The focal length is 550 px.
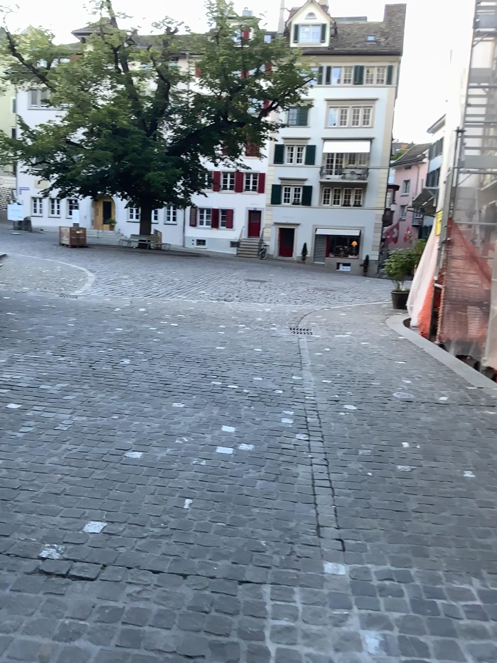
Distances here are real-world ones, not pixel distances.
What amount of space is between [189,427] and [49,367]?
181 cm

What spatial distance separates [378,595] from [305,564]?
0.32m

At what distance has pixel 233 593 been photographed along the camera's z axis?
6.89 ft

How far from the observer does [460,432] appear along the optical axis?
160 inches

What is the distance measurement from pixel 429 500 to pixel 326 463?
676mm

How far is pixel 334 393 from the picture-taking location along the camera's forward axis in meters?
4.95

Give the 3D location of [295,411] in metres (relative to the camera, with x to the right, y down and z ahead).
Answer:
(0.38, 0.70, 4.39)

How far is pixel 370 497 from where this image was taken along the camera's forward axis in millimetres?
2986

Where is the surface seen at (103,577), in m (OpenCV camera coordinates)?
(-0.55, 0.97, 2.11)

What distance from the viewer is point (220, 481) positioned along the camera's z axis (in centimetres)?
306

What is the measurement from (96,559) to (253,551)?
26.1 inches

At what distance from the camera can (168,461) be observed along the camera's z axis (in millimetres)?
3266

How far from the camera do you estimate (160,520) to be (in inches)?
101

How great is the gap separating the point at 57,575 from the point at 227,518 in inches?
33.0

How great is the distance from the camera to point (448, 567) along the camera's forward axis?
7.70ft

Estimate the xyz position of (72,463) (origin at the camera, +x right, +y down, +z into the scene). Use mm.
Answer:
(-993, 790, 3117)

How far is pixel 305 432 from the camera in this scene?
3953 mm
